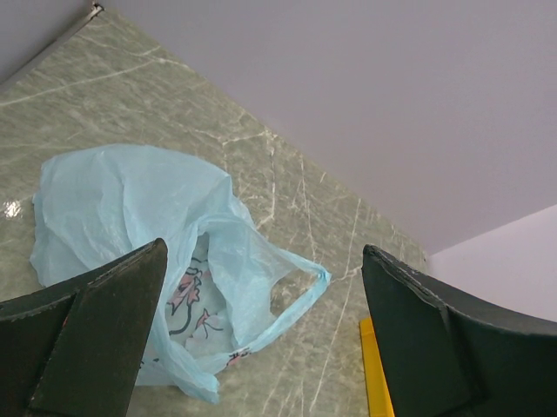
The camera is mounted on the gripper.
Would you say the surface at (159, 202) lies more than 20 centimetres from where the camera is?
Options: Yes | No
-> Yes
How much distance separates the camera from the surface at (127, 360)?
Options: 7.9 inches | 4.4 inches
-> 4.4 inches
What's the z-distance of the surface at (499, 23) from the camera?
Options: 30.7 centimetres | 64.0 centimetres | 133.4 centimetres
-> 64.0 centimetres
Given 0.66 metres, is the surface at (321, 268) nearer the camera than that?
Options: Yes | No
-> Yes
